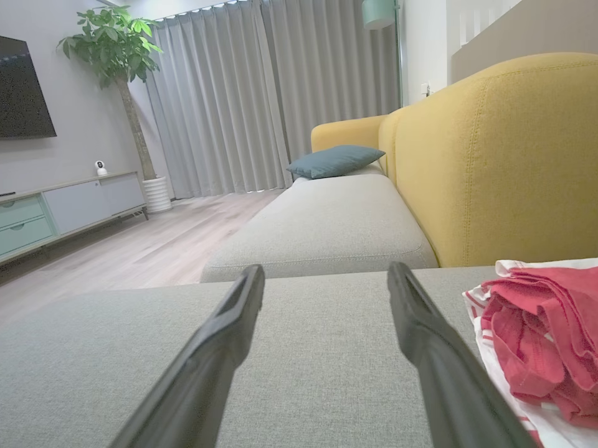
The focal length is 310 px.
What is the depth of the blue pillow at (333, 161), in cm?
184.9
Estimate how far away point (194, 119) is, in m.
3.764
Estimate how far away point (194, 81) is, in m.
3.614
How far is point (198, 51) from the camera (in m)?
3.502
